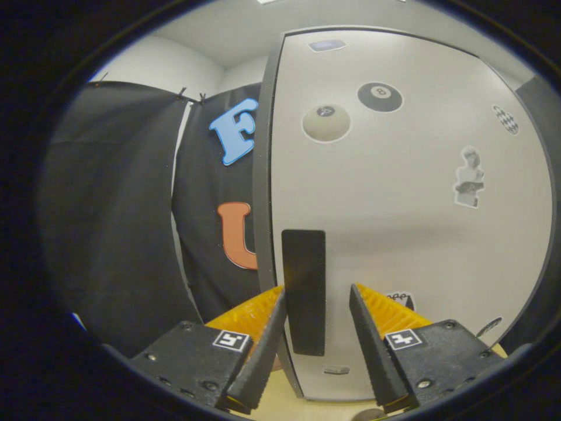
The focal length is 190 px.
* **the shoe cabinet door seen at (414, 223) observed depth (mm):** 124
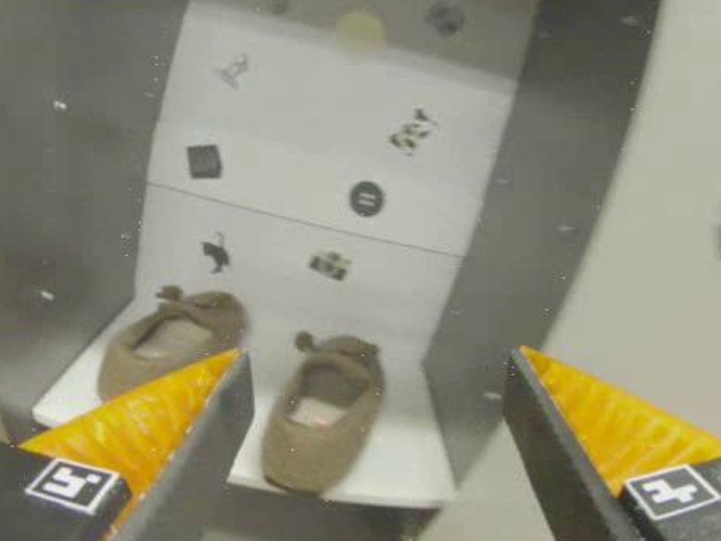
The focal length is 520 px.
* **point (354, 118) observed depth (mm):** 488
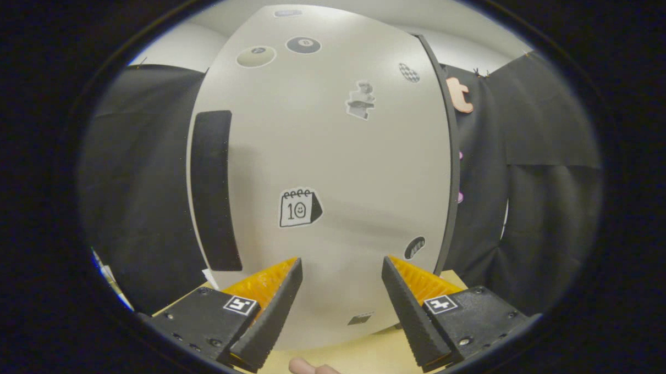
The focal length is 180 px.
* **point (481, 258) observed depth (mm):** 702
